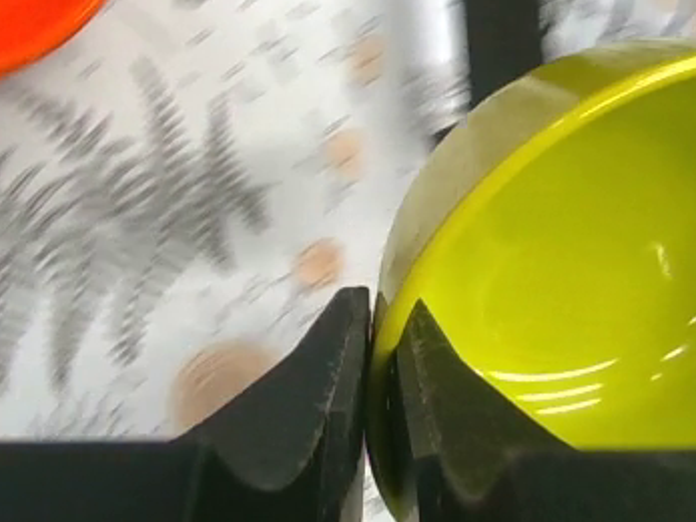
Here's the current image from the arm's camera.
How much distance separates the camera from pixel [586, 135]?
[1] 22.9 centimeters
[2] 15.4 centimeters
[2]
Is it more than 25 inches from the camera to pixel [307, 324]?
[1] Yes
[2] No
[2]
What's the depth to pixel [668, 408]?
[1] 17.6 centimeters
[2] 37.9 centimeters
[1]
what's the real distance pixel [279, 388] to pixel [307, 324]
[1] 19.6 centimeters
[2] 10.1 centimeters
[1]
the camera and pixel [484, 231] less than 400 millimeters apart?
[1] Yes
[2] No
[1]
